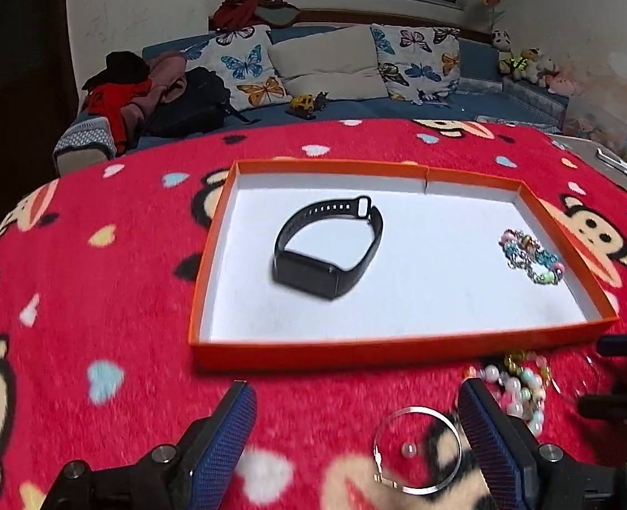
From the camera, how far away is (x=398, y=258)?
25.8cm

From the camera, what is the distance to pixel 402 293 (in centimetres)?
23.2

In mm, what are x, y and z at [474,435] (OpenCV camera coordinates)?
(49, 55, 86)

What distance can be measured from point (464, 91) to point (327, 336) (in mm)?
2258

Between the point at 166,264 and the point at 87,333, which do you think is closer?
the point at 87,333

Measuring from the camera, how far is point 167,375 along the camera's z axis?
18.6 centimetres

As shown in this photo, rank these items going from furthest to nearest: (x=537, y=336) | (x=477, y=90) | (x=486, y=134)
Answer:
(x=477, y=90) > (x=486, y=134) > (x=537, y=336)

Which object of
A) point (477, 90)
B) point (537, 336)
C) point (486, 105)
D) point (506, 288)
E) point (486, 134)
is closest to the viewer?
point (537, 336)

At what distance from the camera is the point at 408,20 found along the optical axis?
188.9 centimetres

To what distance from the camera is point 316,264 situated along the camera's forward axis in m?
0.215

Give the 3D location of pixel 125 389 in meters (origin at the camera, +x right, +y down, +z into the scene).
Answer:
(-0.120, 0.078, 0.177)

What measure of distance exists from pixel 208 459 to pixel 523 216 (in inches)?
14.26

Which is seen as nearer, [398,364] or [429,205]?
[398,364]

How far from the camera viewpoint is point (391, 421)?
165mm

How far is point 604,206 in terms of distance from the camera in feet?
1.147

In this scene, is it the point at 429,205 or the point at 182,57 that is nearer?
the point at 429,205

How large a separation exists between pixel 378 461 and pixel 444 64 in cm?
213.4

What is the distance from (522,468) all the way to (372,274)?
19.0 cm

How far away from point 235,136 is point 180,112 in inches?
39.17

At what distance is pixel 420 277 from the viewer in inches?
9.61

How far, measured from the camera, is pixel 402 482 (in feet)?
0.457

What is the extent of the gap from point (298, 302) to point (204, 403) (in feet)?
0.294

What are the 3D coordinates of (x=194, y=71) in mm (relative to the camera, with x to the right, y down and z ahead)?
(-552, -826, 1307)
